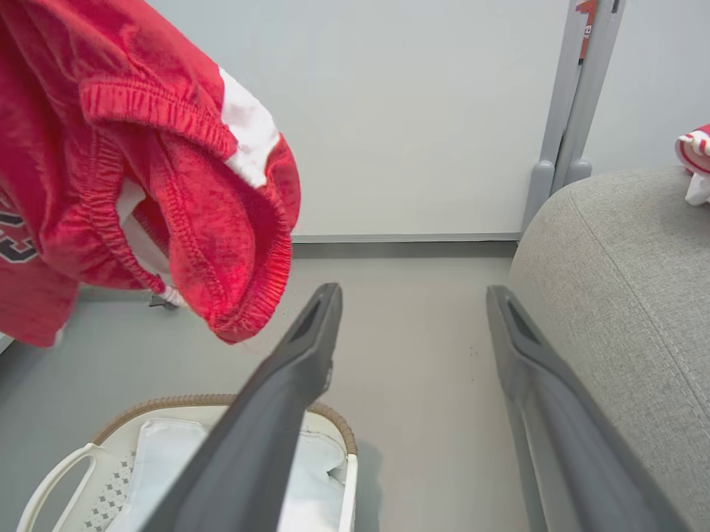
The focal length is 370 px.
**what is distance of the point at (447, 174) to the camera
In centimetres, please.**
71.4 centimetres.

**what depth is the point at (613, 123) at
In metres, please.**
0.604 metres.

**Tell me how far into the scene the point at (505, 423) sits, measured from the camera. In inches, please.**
20.6 inches.

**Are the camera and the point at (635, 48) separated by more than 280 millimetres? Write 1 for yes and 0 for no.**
1

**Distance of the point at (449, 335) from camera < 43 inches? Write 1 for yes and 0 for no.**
1

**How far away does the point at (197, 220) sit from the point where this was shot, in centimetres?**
18.0 centimetres.

